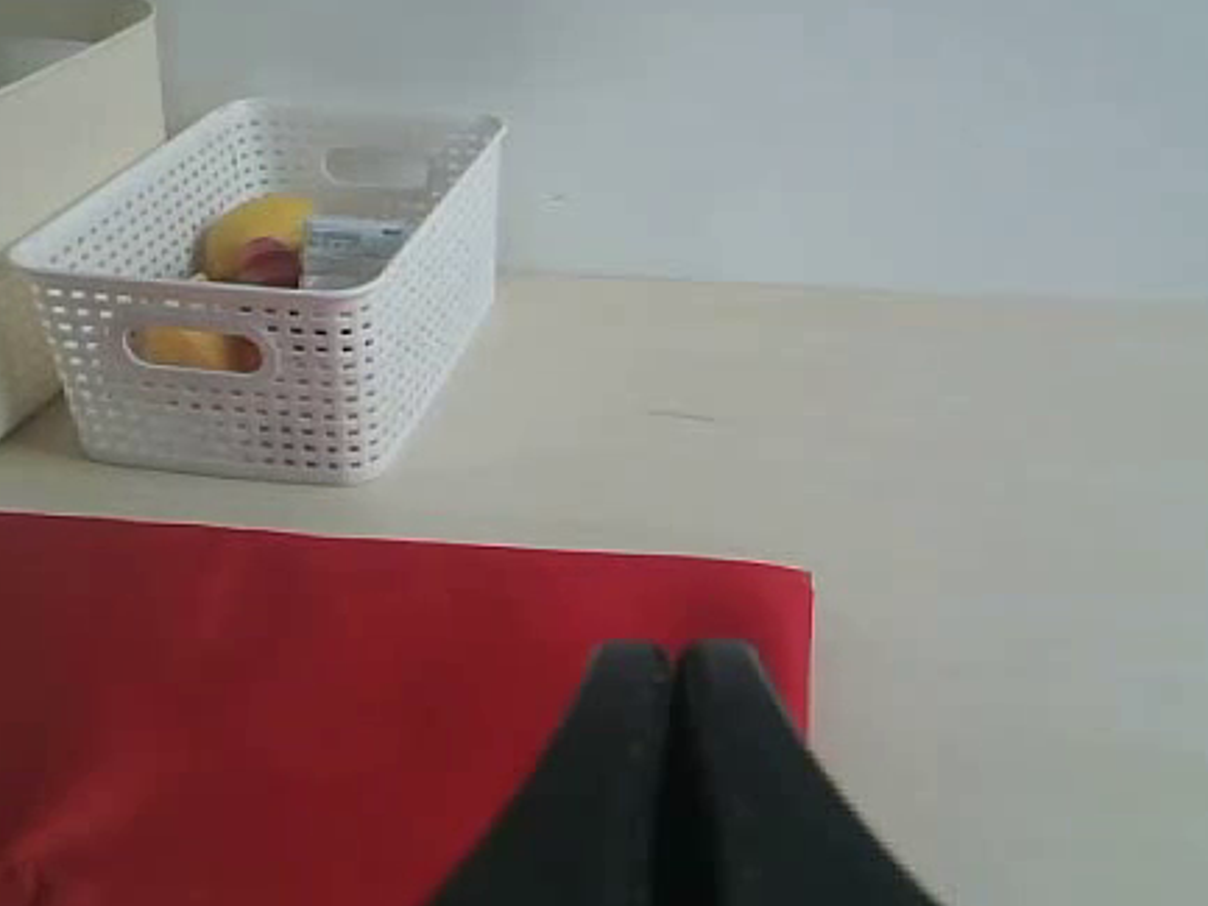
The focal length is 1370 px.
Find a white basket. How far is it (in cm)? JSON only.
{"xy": [355, 361], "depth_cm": 51.7}
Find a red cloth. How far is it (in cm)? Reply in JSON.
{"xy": [121, 779], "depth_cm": 39.9}
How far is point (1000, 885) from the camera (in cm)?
38.0
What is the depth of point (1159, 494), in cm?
54.7
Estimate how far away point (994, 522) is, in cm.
53.0
